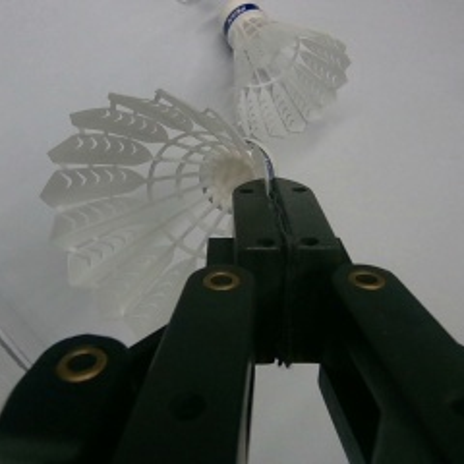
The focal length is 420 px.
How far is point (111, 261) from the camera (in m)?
0.161
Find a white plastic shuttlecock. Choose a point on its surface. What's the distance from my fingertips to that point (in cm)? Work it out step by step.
Where the fingertips would meet: at (258, 214), depth ≈ 10.8 cm
White plastic shuttlecock: at (292, 62), depth ≈ 23.8 cm
Forward = object depth − fingertip depth = 23.8 − 10.8 = 13.0 cm
Right of the fingertips ≈ 2.5 cm
Down from the fingertips ≈ -9.2 cm
Distance = √(forward² + right² + down²) = √(13.0² + 2.5² + (-9.2)²) = 16.1 cm
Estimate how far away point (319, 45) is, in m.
0.216
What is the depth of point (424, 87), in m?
0.282
